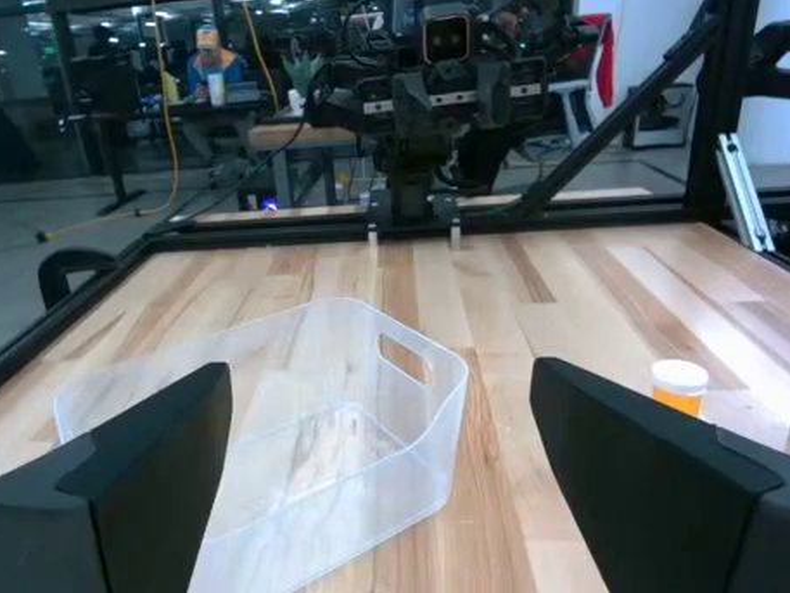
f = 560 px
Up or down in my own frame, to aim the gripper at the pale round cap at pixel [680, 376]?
down
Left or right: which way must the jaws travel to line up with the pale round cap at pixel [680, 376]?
right
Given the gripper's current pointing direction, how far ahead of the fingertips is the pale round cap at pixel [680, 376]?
164 millimetres
